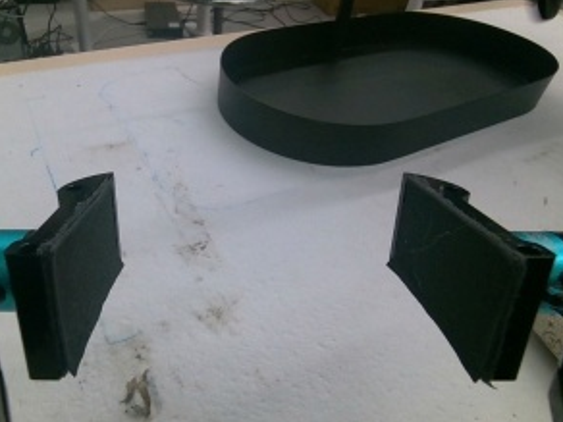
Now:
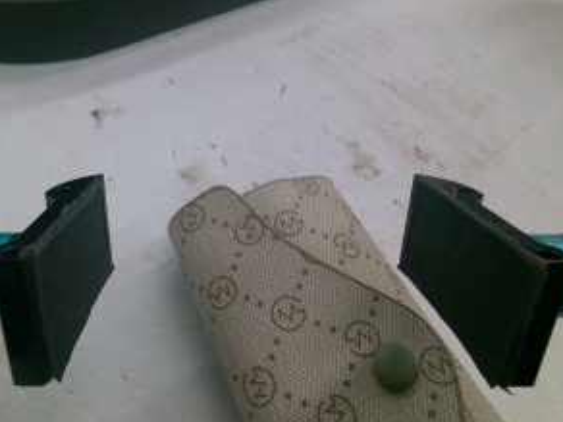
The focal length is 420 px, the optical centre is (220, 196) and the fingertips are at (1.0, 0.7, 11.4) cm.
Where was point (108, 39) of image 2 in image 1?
[394, 151]
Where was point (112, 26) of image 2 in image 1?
[400, 142]
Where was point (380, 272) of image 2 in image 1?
out of view
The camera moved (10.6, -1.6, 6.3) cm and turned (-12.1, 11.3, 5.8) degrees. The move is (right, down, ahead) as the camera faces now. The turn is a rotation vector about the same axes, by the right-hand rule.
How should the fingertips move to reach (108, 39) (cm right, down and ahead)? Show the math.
In image 1: (394, 151)
Lens distortion: small
With the camera's turn undone = (394, 151) rotated by (12.1, -11.3, -5.8) degrees = (299, 50)
Shift in x = 299 − 108 = 191 px
Pixels from centre = 299 − 220 = 79 px
Depth = (focal length × move right − pixels from centre × move ahead) / shift = (420 × 10.6 − 79 × 6.3) / 191 = (4452 − 497.7) / 191 = 3954.3 / 191 = 20.7 cm
Right of the camera = (x − centre x) × depth / focal length = (108 − 220) × 20.7 / 420 = -5.5 cm
Down from the camera = (y − centre y) × depth / focal length = (39 − 196) × 20.7 / 420 = -7.7 cm
From the fingertips = (right, down, depth) − fingertips = (-5.5, -7.7, 20.7) − (1.0, 0.7, 11.4) = (-6.5, -8.4, 9.3) cm
Would the fingertips close on that exact spot? no
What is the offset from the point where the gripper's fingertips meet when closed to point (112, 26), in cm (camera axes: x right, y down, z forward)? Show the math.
In image 1: (400, 142)
Lens distortion: small
With the camera's turn undone = (400, 142) rotated by (12.1, -11.3, -5.8) degrees = (305, 40)
Shift in x = 305 − 112 = 193 px
Pixels from centre = 305 − 220 = 85 px
Depth = (focal length × move right − pixels from centre × move ahead) / shift = (420 × 10.6 − 85 × 6.3) / 193 = (4452 − 535.5) / 193 = 3916.5 / 193 = 20.3 cm
Right of the camera = (x − centre x) × depth / focal length = (112 − 220) × 20.3 / 420 = -5.2 cm
Down from the camera = (y − centre y) × depth / focal length = (26 − 196) × 20.3 / 420 = -8.2 cm
From the fingertips = (right, down, depth) − fingertips = (-5.2, -8.2, 20.3) − (1.0, 0.7, 11.4) = (-6.2, -8.9, 8.9) cm
Would the fingertips close on that exact spot? no
